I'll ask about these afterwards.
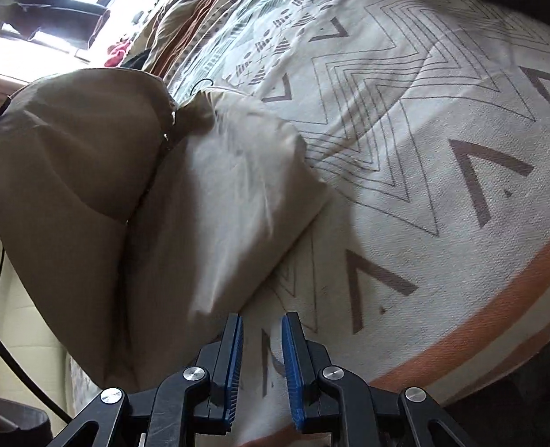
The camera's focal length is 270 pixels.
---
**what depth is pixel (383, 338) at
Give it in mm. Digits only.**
103

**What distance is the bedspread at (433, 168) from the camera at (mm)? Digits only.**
108

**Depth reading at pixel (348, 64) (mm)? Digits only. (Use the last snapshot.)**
169

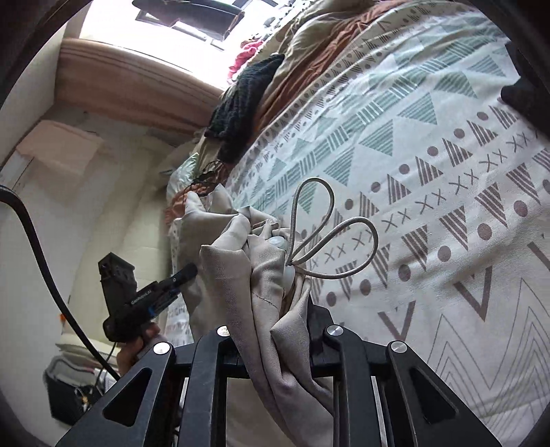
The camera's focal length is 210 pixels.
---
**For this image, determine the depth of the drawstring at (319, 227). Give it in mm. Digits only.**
300

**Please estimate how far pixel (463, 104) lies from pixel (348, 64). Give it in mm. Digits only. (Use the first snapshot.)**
96

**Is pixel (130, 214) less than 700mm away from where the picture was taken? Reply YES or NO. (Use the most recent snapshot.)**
NO.

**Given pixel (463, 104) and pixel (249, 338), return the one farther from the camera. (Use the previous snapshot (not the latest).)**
pixel (249, 338)

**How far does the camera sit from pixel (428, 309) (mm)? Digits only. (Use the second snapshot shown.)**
139

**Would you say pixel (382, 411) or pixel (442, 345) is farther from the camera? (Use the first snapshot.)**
pixel (442, 345)

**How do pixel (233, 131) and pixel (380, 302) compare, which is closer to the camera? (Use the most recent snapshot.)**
pixel (380, 302)

